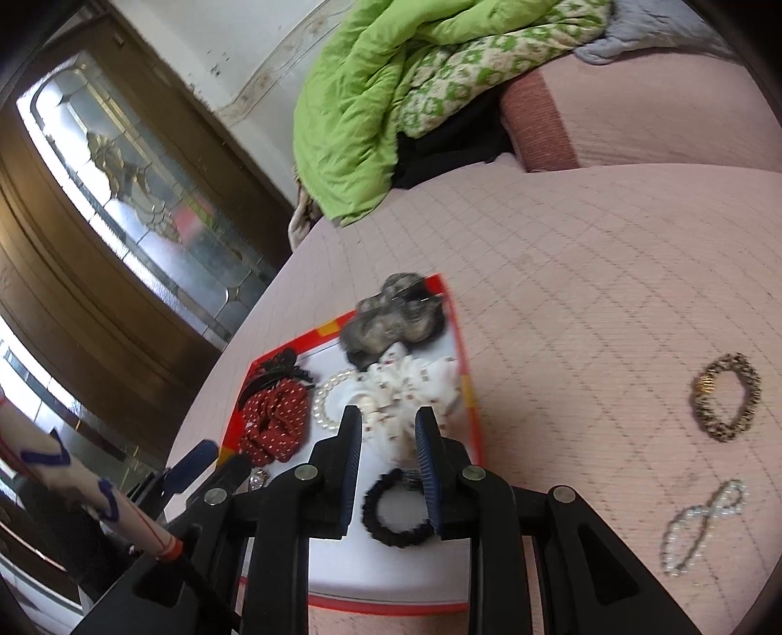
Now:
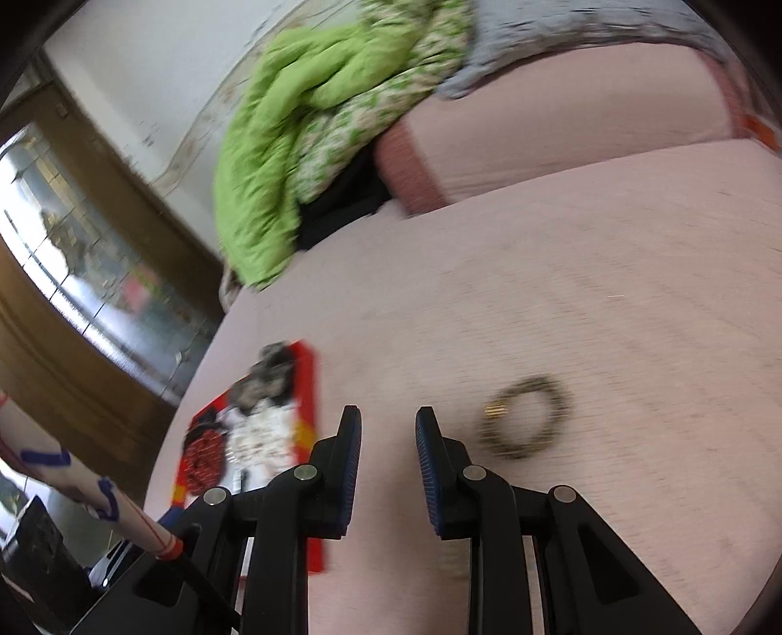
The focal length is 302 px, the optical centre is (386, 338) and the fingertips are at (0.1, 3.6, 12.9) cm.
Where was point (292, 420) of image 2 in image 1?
[452, 375]
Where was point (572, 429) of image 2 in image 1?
[761, 414]
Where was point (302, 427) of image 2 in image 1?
[464, 387]
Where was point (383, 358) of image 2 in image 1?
[553, 311]
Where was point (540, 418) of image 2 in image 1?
[742, 399]
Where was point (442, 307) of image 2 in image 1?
[614, 267]
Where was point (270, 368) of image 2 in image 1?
[409, 302]
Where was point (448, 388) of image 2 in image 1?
[648, 355]
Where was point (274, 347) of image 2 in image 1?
[402, 278]
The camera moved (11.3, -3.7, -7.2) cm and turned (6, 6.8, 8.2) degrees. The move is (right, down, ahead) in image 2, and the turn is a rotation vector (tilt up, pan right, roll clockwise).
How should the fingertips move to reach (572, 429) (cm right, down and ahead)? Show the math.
In image 1: (761, 414)
Lens distortion: too large to triangulate
Estimated depth ≈ 16.3 cm
Right of the camera ≈ 12.1 cm
Down from the camera ≈ 5.9 cm
From the fingertips = (right, down, depth) - fingertips = (12.1, 5.9, 16.3) - (0.1, 3.6, 12.9) = (12.0, 2.3, 3.4) cm
Between the fingers? no
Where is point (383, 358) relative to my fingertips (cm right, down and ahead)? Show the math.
In image 1: (553, 311)
Lens distortion: too large to triangulate
Estimated depth ≈ 30.7 cm
Right of the camera = (x - centre x) * depth / focal length = (383 - 386) * 30.7 / 302 = -0.3 cm
Down from the camera = (y - centre y) * depth / focal length = (358 - 338) * 30.7 / 302 = 2.0 cm
From the fingertips = (right, down, depth) - fingertips = (-0.3, 2.0, 30.7) - (0.1, 3.6, 12.9) = (-0.4, -1.6, 17.8) cm
Between the fingers? no
